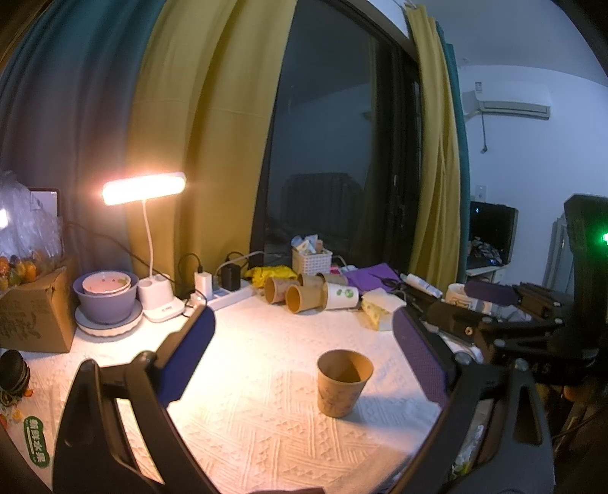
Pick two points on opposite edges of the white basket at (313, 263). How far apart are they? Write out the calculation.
Physical size ~ 11.9 cm
Edge pixels: (292, 262), (331, 262)
Apparent size = 331 - 292 = 39 px
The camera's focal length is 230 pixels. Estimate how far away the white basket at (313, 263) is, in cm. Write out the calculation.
Depth = focal length * physical size / apparent size = 230 * 11.9 / 39 = 70.2 cm
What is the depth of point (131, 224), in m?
0.417
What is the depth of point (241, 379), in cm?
32.0
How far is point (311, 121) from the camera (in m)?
0.804
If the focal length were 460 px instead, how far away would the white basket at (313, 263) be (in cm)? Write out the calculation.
Depth = focal length * physical size / apparent size = 460 * 11.9 / 39 = 140.4 cm
